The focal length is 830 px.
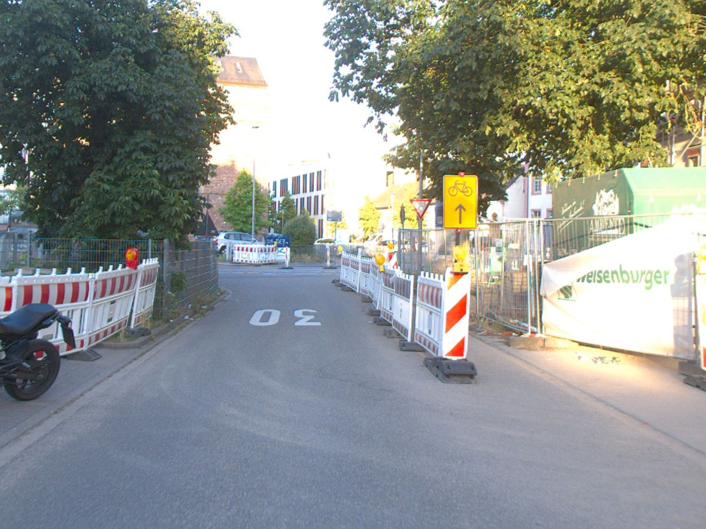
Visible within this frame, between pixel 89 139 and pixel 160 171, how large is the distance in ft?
9.68

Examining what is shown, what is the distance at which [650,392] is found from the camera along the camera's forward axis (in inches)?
366

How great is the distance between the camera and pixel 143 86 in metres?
15.4

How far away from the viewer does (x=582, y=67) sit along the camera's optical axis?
14558 millimetres

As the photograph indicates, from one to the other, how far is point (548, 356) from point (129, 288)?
6307 mm

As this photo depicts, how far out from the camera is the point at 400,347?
42.2 feet

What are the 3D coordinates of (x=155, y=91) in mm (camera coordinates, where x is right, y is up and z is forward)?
(-3736, 3131, 15461)

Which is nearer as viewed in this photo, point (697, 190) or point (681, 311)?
point (681, 311)

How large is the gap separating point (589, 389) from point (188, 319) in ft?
30.8

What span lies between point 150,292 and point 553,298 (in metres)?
6.81

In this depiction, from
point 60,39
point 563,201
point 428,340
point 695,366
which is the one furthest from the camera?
point 563,201

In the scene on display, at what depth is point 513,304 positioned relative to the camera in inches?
696

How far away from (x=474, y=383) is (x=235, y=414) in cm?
333

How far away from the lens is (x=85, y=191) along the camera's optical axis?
1627 cm

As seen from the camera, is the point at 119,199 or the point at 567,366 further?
the point at 119,199

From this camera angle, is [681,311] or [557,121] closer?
[681,311]

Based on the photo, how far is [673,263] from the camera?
35.8 ft

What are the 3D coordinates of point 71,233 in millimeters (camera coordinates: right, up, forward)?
(-5421, 573, 15723)

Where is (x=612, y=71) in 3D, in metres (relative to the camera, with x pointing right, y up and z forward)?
(4.29, 3.05, 13.94)

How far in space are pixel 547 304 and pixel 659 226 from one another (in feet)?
9.41

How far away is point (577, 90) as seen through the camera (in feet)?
49.8

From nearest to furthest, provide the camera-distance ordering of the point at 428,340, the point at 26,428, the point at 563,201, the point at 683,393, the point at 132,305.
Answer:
the point at 26,428 → the point at 683,393 → the point at 428,340 → the point at 132,305 → the point at 563,201

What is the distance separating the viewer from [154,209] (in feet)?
51.8
